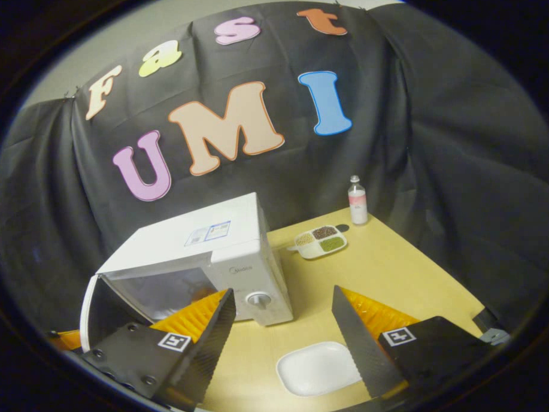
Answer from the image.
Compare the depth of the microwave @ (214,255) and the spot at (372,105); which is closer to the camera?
The microwave @ (214,255).
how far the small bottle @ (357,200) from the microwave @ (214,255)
49 cm.
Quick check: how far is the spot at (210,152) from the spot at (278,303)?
58 cm.
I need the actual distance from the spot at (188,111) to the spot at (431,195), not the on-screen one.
107 cm.
